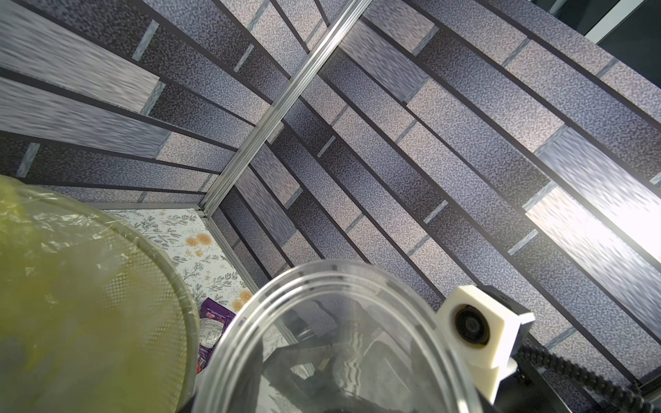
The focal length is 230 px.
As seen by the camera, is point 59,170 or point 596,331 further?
point 596,331

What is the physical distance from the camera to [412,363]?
7.8 centimetres

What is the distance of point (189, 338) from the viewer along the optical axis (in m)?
0.183

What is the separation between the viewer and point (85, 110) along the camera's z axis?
40.1cm

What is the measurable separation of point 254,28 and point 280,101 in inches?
7.85

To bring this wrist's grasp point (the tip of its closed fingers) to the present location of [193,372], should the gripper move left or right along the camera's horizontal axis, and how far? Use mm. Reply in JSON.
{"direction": "left", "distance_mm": 102}

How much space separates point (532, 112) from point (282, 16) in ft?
1.932

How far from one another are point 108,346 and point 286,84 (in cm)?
65.8

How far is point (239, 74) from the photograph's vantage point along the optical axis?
557 mm

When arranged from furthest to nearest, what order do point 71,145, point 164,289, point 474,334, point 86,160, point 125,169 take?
point 125,169 > point 86,160 > point 71,145 > point 164,289 > point 474,334

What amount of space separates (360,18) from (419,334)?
76.3cm

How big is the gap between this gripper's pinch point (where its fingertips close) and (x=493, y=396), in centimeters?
10.5

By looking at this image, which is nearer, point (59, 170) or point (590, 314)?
point (59, 170)

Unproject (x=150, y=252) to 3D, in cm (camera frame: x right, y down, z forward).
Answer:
(-16.4, 4.0, 20.7)

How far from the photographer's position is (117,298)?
200 millimetres

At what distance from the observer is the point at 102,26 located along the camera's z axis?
0.347 m

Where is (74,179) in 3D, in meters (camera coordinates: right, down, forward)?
(-0.519, -0.049, 0.464)

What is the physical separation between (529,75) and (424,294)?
517mm

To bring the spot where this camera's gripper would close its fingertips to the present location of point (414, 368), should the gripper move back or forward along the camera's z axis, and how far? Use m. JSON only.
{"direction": "back", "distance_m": 0.018}

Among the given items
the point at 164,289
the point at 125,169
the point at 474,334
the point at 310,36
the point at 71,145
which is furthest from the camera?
the point at 310,36

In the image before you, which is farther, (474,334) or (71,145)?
(71,145)

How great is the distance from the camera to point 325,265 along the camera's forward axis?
0.089 meters

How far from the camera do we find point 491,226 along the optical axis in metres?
0.528

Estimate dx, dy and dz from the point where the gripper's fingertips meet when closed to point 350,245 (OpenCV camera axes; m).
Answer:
(0.046, 0.054, 0.540)

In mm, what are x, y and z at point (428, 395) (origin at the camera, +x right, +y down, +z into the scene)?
(27, 52, 67)

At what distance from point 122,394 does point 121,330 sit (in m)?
0.045

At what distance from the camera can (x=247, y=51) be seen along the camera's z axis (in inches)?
20.90
